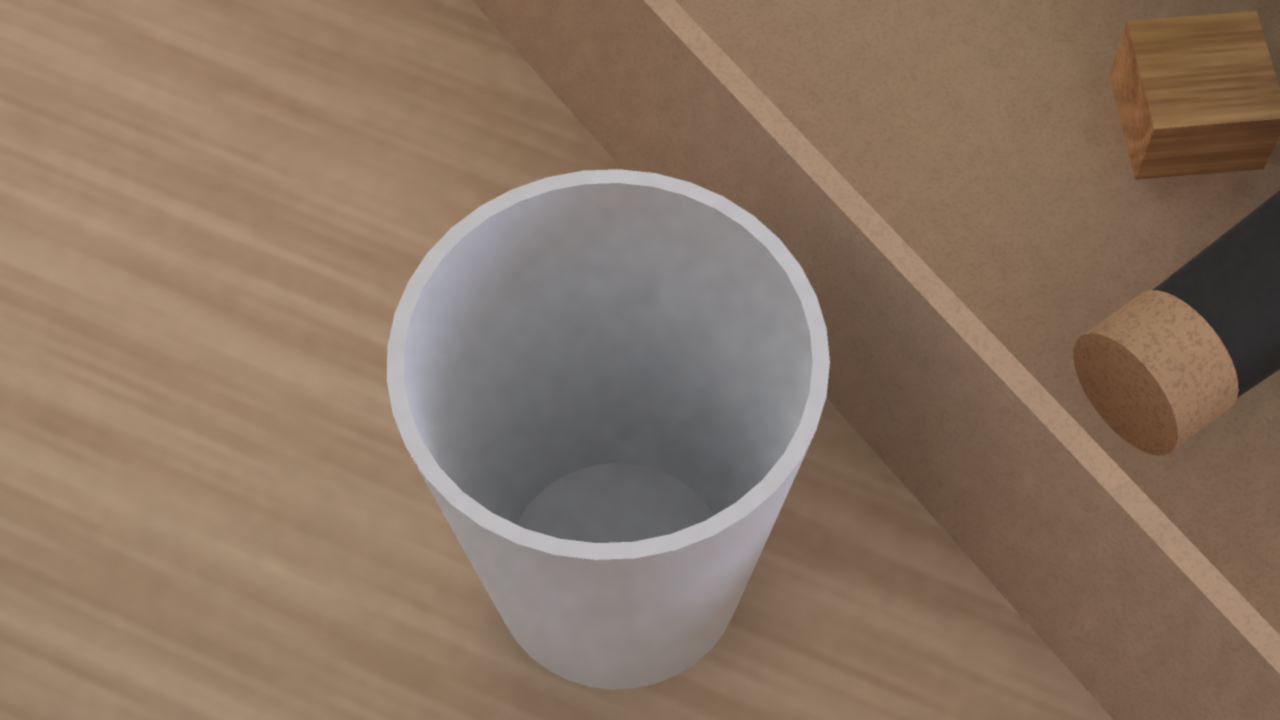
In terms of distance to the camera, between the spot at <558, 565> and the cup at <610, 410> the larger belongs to the cup at <610, 410>.
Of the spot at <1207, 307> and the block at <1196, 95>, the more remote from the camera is the block at <1196, 95>.
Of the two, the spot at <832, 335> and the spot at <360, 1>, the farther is the spot at <360, 1>.
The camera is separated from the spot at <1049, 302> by 467 millimeters.
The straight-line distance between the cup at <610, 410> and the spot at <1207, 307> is 126 millimeters.
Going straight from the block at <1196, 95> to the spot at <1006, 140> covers 46 millimeters.
